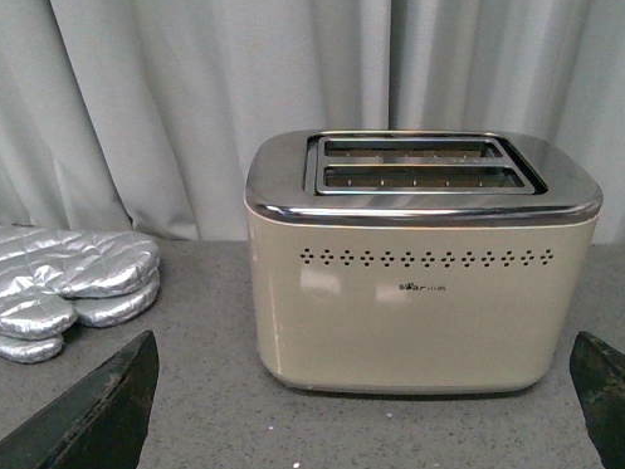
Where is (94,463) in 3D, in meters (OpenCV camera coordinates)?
(-0.033, 0.035, 0.076)

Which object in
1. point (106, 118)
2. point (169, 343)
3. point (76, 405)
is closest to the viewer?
point (76, 405)

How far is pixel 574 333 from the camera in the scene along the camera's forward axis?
0.476 m

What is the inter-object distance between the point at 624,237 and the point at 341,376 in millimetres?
451

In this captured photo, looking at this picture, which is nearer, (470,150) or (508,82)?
(470,150)

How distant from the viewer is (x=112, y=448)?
81mm

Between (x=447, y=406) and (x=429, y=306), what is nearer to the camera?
(x=429, y=306)

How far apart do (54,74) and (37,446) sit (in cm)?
52.4

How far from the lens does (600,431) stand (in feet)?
0.295

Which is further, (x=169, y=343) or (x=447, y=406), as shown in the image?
(x=169, y=343)

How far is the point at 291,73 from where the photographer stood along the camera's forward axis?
50.7cm

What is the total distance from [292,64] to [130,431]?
18.25 inches

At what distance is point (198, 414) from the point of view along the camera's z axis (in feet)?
1.309

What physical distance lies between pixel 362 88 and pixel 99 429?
1.646 feet

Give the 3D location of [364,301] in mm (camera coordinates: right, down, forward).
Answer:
(36, 47, 351)

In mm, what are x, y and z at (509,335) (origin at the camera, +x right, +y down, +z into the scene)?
(146, 74, 368)

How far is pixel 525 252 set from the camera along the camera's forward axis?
1.081 feet

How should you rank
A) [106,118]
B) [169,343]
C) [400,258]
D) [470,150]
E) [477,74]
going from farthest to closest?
[477,74] > [106,118] > [169,343] > [470,150] > [400,258]

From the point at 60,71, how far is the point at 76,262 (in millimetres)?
194

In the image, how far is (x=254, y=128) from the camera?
53.8 centimetres

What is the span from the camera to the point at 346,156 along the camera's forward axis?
0.409 metres

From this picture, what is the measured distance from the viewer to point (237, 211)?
2.034 feet

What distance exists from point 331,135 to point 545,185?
172 mm
